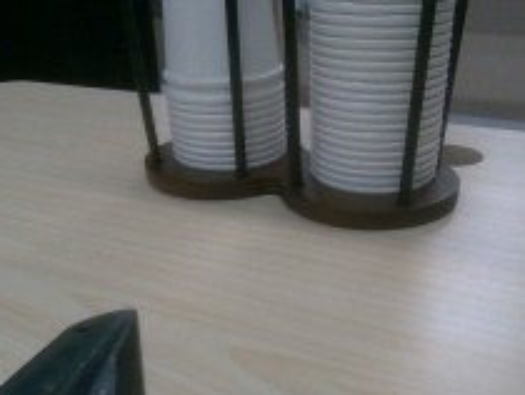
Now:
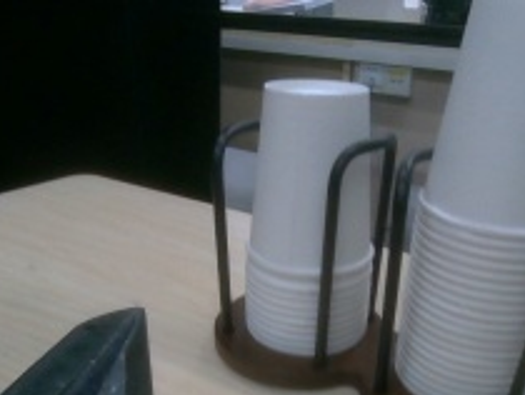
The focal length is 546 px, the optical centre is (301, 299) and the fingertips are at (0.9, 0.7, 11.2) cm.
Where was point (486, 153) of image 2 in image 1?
out of view
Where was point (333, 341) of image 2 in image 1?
[251, 154]
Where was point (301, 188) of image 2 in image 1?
[203, 4]
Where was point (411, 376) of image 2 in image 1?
[320, 166]
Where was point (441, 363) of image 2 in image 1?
[343, 144]
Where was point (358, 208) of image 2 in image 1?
[259, 16]
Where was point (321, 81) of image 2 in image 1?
out of view
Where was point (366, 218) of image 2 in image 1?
[271, 36]
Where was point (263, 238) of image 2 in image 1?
[175, 56]
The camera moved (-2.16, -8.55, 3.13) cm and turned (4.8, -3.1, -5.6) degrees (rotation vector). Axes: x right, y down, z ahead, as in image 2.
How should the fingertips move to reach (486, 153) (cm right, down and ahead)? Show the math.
In image 1: out of view, so can't triangulate
Estimated depth ≈ 21.9 cm
Right of the camera = (x − centre x) × depth ÷ focal length = (486 − 301) × 21.9 ÷ 546 = 7.4 cm
Down from the camera = (y − centre y) × depth ÷ focal length = (153 − 299) × 21.9 ÷ 546 = -5.9 cm
Offset = (right, down, depth) − fingertips = (7.4, -5.9, 21.9) − (0.9, 0.7, 11.2) = (6.5, -6.6, 10.7) cm
Between the fingers? no
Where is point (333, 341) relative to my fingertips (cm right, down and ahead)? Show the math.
In image 1: (251, 154)
Lens distortion: small
Corrected for the turn = (251, 154) rotated by (-4.8, 3.1, 5.6) degrees = (293, 200)
Parallax in y = 200 − 341 = -141 px
Pixels from centre = 200 − 299 = -99 px
Depth = (focal length × move down − pixels from centre × move ahead) ÷ parallax = (546 × (-8.55) − (-99) × 3.13) ÷ (-141) = (-4668.3 − (-309.87)) ÷ (-141) = -4358.43 ÷ (-141) = 30.9 cm
Right of the camera = (x − centre x) × depth ÷ focal length = (333 − 301) × 30.9 ÷ 546 = 1.8 cm
Down from the camera = (y − centre y) × depth ÷ focal length = (341 − 299) × 30.9 ÷ 546 = 2.4 cm
Offset = (right, down, depth) − fingertips = (1.8, 2.4, 30.9) − (0.9, 0.7, 11.2) = (0.9, 1.7, 19.7) cm
Between the fingers? no
